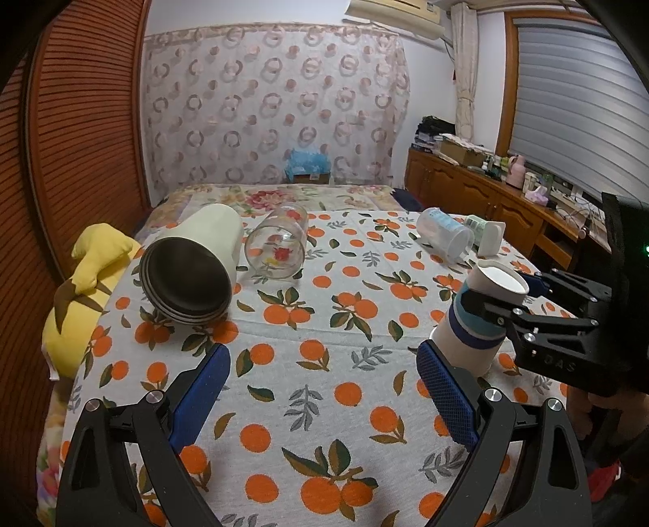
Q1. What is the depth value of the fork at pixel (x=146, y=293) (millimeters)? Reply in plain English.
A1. The camera can't see the fork from here.

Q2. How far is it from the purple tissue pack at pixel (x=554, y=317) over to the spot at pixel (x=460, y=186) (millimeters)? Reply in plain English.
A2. The camera can't see the purple tissue pack from here.

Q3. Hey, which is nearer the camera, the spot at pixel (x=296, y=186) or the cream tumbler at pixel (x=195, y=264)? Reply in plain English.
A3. Looks like the cream tumbler at pixel (x=195, y=264).

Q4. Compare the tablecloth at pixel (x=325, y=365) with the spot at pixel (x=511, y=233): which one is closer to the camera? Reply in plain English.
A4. The tablecloth at pixel (x=325, y=365), by the look of it.

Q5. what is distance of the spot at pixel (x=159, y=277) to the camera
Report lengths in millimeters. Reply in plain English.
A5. 208 millimetres from the camera.

